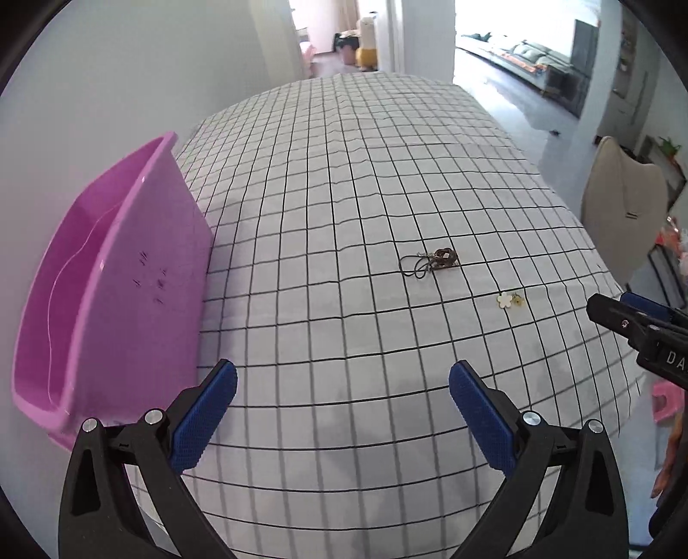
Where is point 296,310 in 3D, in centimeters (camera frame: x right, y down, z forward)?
(-5.5, 2.7, 30.4)

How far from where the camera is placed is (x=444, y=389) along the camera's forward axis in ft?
0.791

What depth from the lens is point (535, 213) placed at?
13.37 inches

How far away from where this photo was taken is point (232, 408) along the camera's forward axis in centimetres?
25.4

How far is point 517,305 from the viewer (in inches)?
10.71

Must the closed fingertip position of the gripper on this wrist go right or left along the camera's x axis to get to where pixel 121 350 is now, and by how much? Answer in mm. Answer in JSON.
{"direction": "left", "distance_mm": 175}

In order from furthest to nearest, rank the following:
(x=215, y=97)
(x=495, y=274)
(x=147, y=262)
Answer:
1. (x=215, y=97)
2. (x=495, y=274)
3. (x=147, y=262)

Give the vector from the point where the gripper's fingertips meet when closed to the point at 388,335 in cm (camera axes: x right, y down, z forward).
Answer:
(4.7, 1.6, 14.6)

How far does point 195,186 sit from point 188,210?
250 millimetres

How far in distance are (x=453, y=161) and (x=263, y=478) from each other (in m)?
0.551

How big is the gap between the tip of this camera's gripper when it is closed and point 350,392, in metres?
0.141

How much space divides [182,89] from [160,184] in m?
0.687

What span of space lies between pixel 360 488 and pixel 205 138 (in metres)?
0.864

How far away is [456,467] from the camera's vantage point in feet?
0.653

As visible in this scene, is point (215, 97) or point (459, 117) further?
point (215, 97)

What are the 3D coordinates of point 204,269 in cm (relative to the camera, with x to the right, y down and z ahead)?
(-19.7, -2.5, 33.6)

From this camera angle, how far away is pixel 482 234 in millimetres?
329

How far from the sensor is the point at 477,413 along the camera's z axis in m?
0.080

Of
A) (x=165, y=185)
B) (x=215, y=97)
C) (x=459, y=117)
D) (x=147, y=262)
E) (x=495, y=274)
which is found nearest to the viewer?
(x=147, y=262)

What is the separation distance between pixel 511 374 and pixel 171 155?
0.462 m

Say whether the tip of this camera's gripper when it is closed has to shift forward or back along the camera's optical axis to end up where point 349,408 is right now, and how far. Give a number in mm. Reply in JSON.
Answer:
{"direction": "forward", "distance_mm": 114}

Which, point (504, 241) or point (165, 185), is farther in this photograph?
point (504, 241)

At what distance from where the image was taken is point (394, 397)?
9.67 inches

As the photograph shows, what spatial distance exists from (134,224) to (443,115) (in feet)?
2.161

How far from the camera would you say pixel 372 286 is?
12.11 inches

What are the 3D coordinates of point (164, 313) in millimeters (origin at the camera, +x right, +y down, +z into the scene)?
(-181, 26, 220)

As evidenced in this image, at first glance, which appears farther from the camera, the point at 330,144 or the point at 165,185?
the point at 330,144
